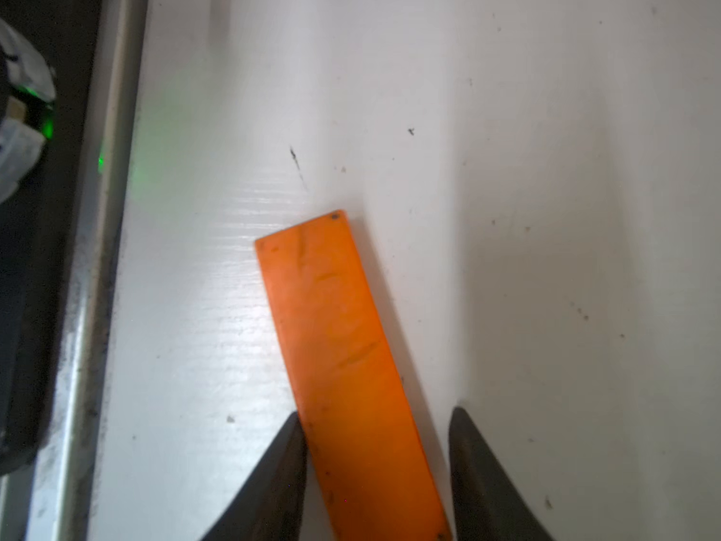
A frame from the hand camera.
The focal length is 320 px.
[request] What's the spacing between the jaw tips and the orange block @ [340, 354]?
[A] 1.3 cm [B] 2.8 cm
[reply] B
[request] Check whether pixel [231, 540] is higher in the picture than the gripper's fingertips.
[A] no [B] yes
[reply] A
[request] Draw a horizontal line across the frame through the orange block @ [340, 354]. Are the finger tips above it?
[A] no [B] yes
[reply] A
